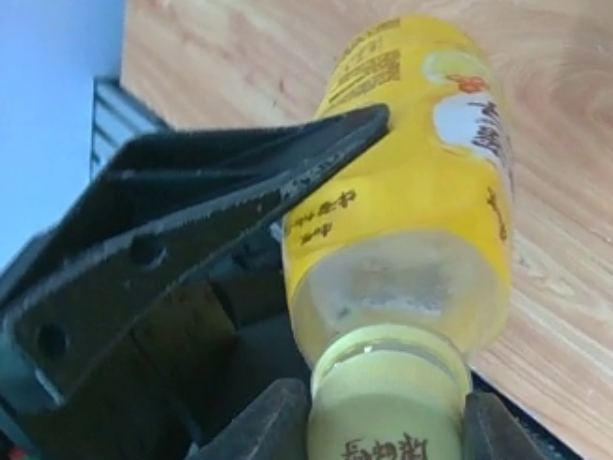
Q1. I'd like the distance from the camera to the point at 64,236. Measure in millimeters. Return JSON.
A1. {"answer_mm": 207}

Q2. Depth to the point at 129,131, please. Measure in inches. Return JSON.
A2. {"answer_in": 29.4}

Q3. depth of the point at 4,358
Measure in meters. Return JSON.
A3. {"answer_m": 0.173}

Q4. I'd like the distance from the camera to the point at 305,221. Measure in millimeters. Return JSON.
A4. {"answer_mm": 207}

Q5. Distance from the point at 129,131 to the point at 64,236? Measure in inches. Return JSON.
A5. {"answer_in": 21.8}

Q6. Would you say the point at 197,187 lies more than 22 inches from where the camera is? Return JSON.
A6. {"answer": false}

